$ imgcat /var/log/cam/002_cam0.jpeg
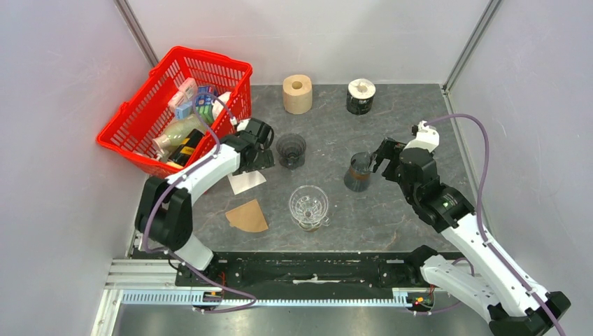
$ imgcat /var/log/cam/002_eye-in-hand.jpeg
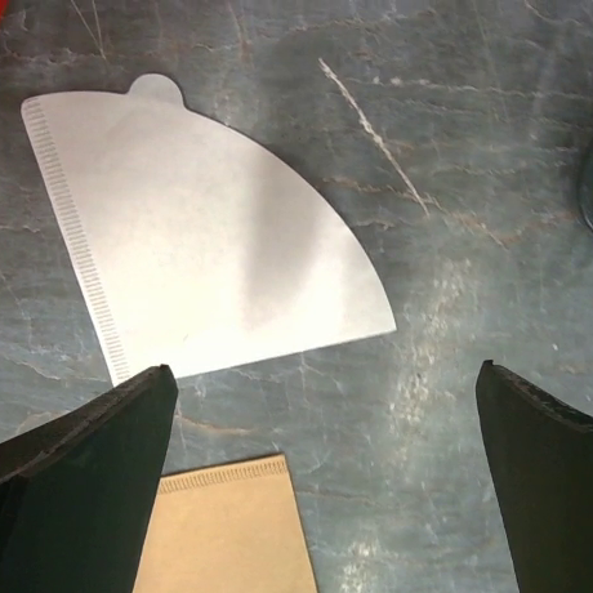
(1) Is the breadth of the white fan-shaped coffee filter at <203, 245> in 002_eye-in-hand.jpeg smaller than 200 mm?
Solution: Yes
